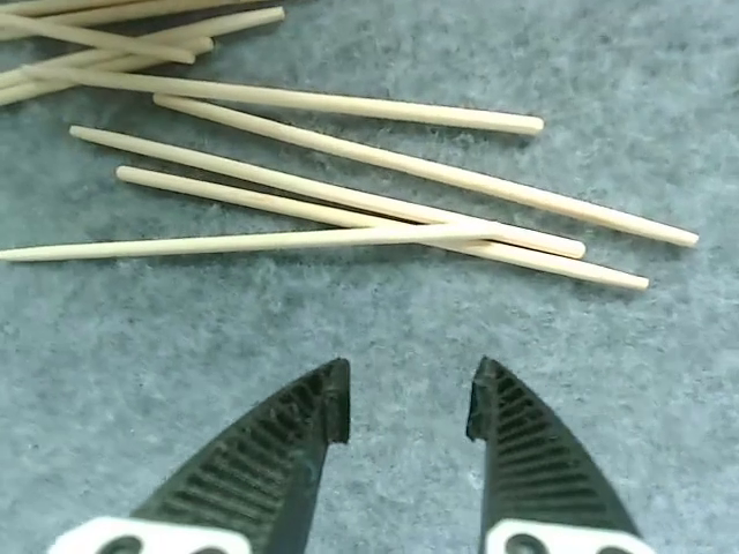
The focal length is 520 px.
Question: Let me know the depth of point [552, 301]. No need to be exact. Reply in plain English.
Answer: The distance from the camera to point [552, 301] comes out to 17 centimeters.

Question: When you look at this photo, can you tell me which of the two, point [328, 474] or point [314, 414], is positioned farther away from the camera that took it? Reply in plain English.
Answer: Measured from the camera, the farther of point [328, 474] and point [314, 414] is point [328, 474].

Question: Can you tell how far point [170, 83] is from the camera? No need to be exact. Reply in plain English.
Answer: Seen from the camera, point [170, 83] lies at a depth of 19 centimeters.

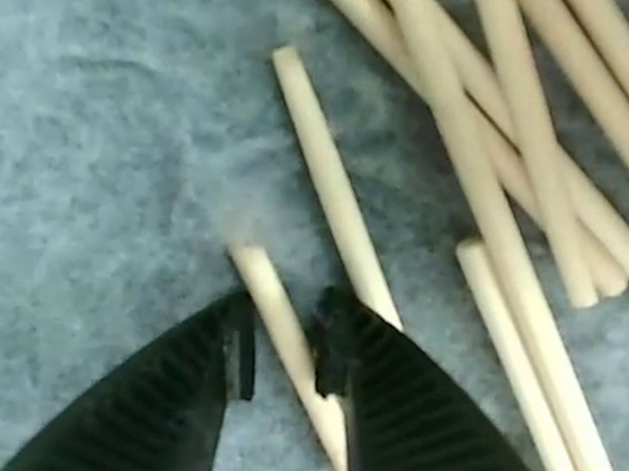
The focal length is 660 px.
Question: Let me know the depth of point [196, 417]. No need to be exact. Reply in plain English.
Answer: The distance from the camera to point [196, 417] comes out to 10 centimeters.

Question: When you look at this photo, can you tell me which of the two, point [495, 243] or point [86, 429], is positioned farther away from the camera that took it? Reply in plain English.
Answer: Measured from the camera, the farther of point [495, 243] and point [86, 429] is point [495, 243].

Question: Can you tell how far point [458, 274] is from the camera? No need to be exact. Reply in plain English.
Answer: Seen from the camera, point [458, 274] lies at a depth of 12 centimeters.

